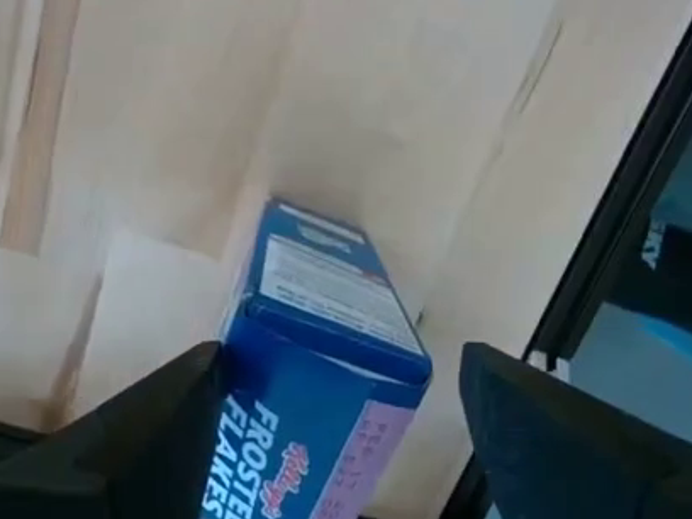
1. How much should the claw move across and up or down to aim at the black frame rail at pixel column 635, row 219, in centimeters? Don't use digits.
right twelve centimetres; up zero centimetres
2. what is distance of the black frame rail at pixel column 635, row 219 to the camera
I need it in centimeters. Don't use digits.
twenty-two centimetres
